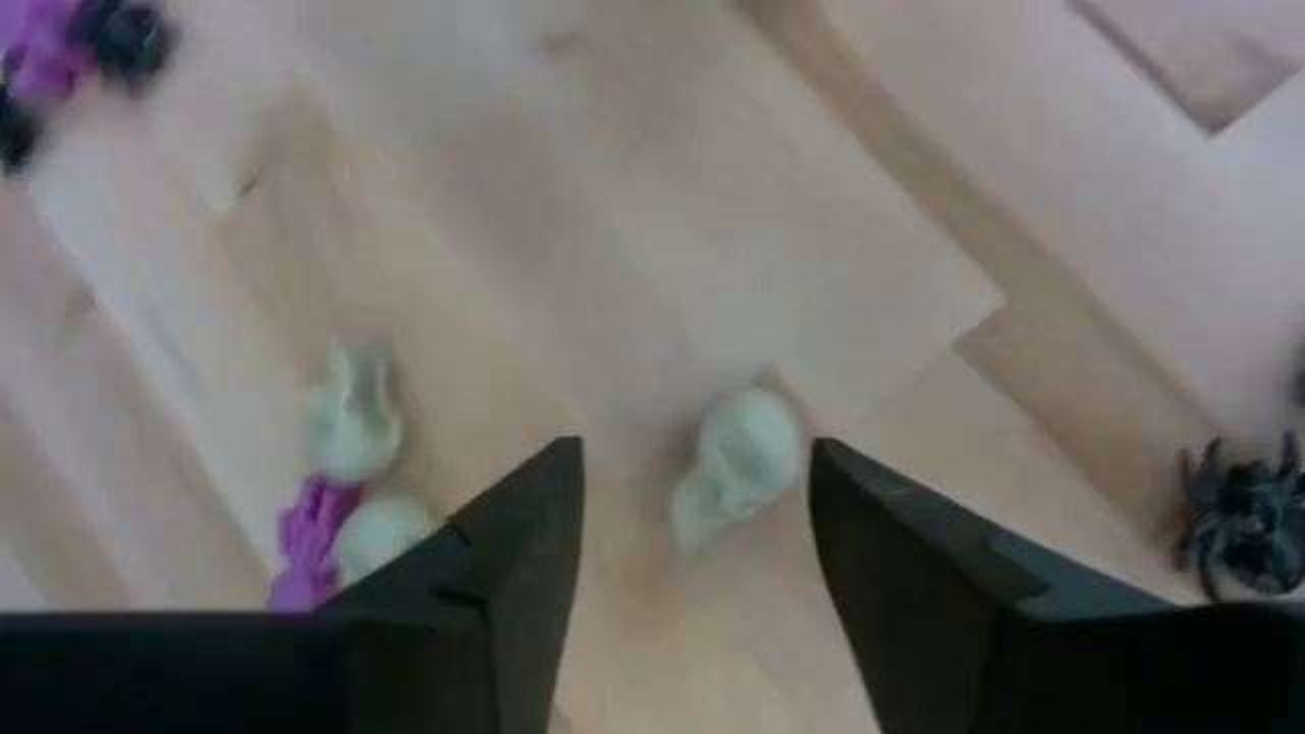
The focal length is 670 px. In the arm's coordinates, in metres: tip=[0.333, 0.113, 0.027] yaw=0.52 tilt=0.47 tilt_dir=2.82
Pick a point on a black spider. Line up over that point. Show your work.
Black spider: pixel (1244, 533)
Spot straight below the gripper: (749, 453)
Gap right in the picture ~ 0.087 m
Gap up in the picture ~ -0.011 m
Picture right, in the arm's axes = (cos(yaw), sin(yaw)) = (cos(0.52), sin(0.52)) = (0.868, 0.497)
Picture up, in the arm's axes = (-sin(yaw), cos(yaw)) = (-0.497, 0.868)
Move = gap right * picture right + gap up * picture up = 0.087 * (0.868, 0.497) + (-0.011) * (-0.497, 0.868) = (0.081, 0.034) m
New position = tip + move = (0.333, 0.113) + (0.081, 0.034) = (0.414, 0.147) m
Distance to move = sqrt(0.081**2 + 0.034**2) = 0.088 m
Already lined up (within 0.02 m)? 0.088 >= 0.02, so no
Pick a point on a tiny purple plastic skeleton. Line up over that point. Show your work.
Tiny purple plastic skeleton: pixel (306, 584)
Spot straight below the gripper: (749, 453)
Gap right in the picture ~ -0.105 m
Gap up in the picture ~ -0.035 m
Picture right, in the arm's axes = (cos(yaw), sin(yaw)) = (cos(0.52), sin(0.52)) = (0.868, 0.497)
Picture up, in the arm's axes = (-sin(yaw), cos(yaw)) = (-0.497, 0.868)
Move = gap right * picture right + gap up * picture up = -0.105 * (0.868, 0.497) + (-0.035) * (-0.497, 0.868) = (-0.074, -0.083) m
New position = tip + move = (0.333, 0.113) + (-0.074, -0.083) = (0.259, 0.030) m
Distance to move = sqrt((-0.074)**2 + (-0.083)**2) = 0.111 m
Already lined up (within 0.02 m)? 0.111 >= 0.02, so no
